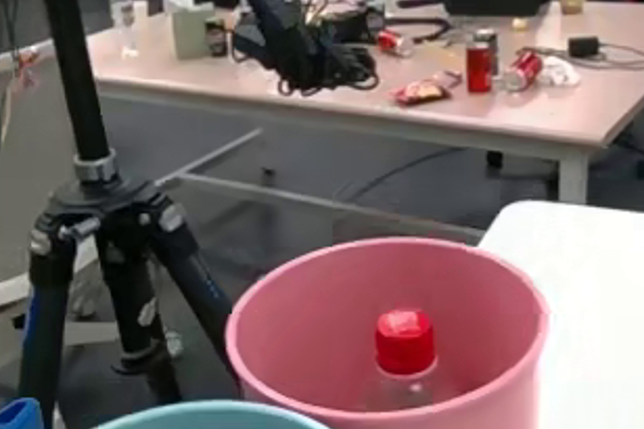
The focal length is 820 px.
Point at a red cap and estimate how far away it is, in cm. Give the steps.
Position in the image: (398, 340)
Edges: (404, 310), (404, 375)
Size in pixels = 375 - 310 = 65 px
Actual size ≈ 3.4 cm
Depth = focal length × actual size / size in pixels = 820 × 3.4 / 65 = 42.9 cm
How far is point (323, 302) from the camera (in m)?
0.49
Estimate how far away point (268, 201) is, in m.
2.80
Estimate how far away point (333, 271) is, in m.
0.49
